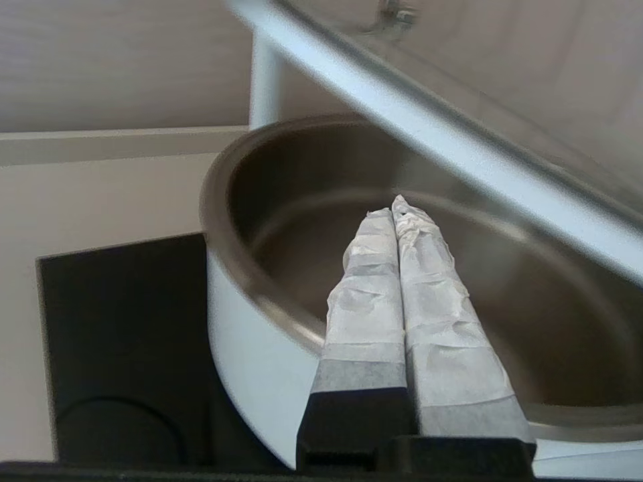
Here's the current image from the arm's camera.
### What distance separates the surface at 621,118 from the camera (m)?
0.370 m

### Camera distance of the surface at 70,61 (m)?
0.489 m

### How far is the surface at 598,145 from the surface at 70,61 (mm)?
556 mm

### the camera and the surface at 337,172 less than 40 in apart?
Yep

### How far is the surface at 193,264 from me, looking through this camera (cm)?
36.5 cm

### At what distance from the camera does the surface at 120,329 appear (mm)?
299 mm

